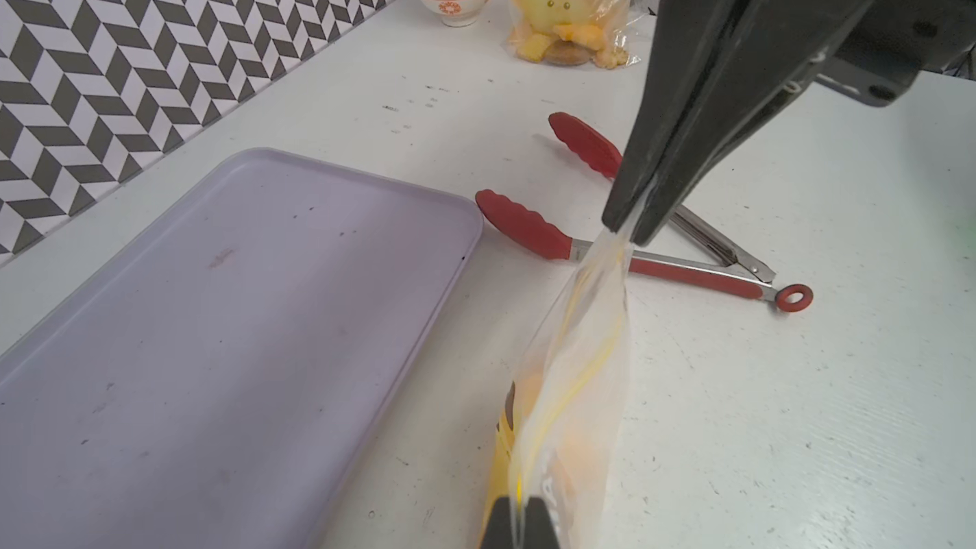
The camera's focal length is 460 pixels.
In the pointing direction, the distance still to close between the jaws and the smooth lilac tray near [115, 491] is 11.1 centimetres.
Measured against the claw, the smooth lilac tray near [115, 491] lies left.
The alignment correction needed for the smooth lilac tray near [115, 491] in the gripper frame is 21.2 centimetres to the left and 15.0 centimetres down.
